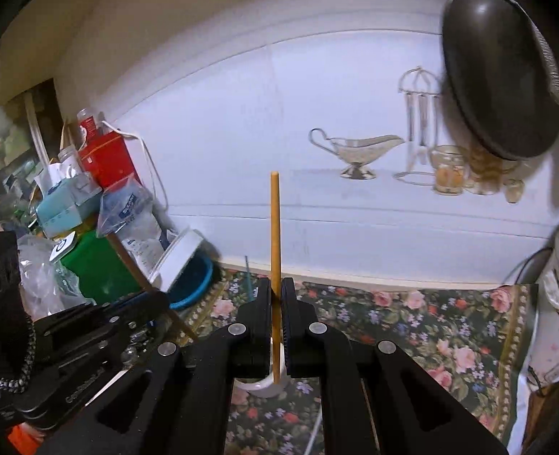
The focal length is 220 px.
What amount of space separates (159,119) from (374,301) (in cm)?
57.2

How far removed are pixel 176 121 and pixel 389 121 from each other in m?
0.363

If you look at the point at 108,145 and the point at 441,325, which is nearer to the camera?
the point at 441,325

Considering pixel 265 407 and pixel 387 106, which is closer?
pixel 387 106

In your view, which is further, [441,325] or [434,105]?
[441,325]

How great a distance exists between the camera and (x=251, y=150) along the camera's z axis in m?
0.345

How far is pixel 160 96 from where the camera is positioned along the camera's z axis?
1.076 feet

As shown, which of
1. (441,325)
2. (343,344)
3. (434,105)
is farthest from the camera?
(441,325)

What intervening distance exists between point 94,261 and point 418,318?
2.262ft

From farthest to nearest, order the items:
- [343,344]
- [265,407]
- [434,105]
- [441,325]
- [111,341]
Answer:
[441,325] > [265,407] > [434,105] > [111,341] > [343,344]

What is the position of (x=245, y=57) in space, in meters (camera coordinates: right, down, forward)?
(-0.047, -0.244, 0.249)

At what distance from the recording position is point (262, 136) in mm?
323

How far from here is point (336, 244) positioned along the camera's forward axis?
39.8cm

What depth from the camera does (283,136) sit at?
312 millimetres

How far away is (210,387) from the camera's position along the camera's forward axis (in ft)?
0.152

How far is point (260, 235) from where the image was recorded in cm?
45.6

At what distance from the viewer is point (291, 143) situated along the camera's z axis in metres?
0.315

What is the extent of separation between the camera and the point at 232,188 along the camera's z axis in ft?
1.338

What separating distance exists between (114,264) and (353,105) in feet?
1.834

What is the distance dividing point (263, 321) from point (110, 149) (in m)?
0.563

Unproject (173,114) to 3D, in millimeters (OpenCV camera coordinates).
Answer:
(-197, -215, 345)

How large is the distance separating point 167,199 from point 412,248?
1.801 feet

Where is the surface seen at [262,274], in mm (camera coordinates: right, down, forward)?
(-40, 108, 510)
